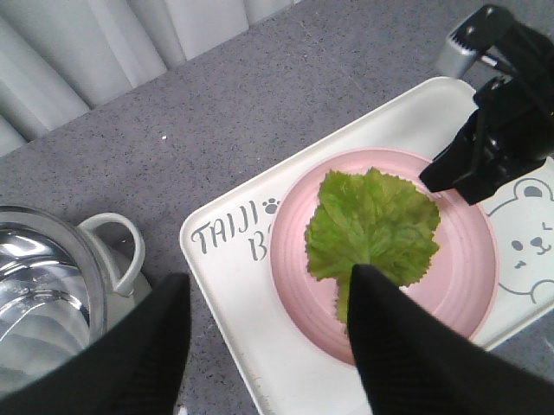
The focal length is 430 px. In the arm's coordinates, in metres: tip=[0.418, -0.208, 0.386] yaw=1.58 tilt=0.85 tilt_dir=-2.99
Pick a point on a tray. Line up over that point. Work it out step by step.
Tray: pixel (291, 378)
Going straight down, the gripper lands at: (312, 369)
Gap right in the picture ≈ -0.019 m
Gap up in the picture ≈ -0.007 m
Picture right, in the arm's axes = (cos(yaw), sin(yaw)) = (cos(1.58), sin(1.58)) = (-0.009, 1.000)
Picture up, in the arm's axes = (-sin(yaw), cos(yaw)) = (-1.000, -0.009)
Move = gap right · picture right + gap up · picture up = -0.019 · (-0.009, 1.000) + (-0.007) · (-1.000, -0.009) = (0.007, -0.019) m
New position = tip + move = (0.418, -0.208) + (0.007, -0.019) = (0.425, -0.227) m
Length of the move = √(0.007² + (-0.019)²) = 0.02025 m
Already lined up (within 0.02 m)? 0.02025 ≥ 0.02, so no
